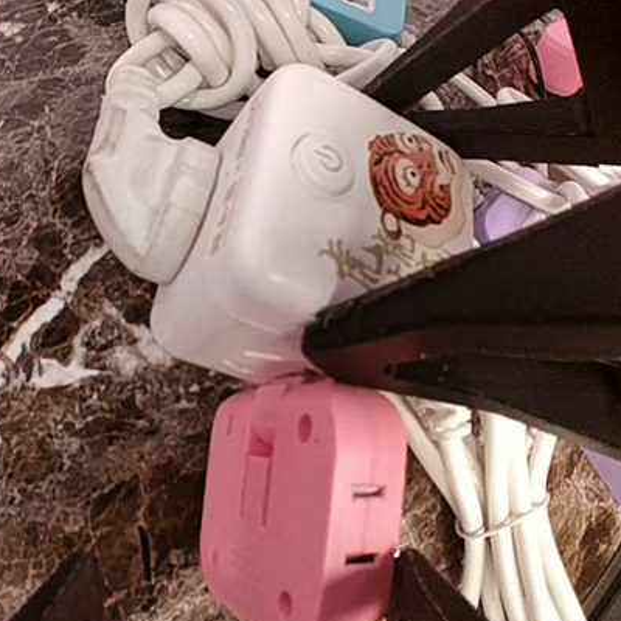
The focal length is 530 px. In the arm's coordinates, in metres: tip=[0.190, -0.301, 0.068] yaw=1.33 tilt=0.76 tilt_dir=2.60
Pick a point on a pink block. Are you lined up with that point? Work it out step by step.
Pink block: pixel (308, 458)
Going straight down, the gripper lands at: (231, 566)
Gap right in the image ≈ 0.010 m
Gap up in the image ≈ 0.024 m
Image right, in the arm's axes = (cos(yaw), sin(yaw)) = (cos(1.33), sin(1.33)) = (0.238, 0.971)
Image up, in the arm's axes = (-sin(yaw), cos(yaw)) = (-0.971, 0.238)
Move = gap right × image right + gap up × image up = 0.010 × (0.238, 0.971) + 0.024 × (-0.971, 0.238) = (-0.021, 0.015) m
New position = tip + move = (0.190, -0.301) + (-0.021, 0.015) = (0.169, -0.286) m
Length of the move = √((-0.021)² + 0.015²) = 0.026 m
Lined up (within 0.02 m)? 0.026 ≥ 0.02, so no
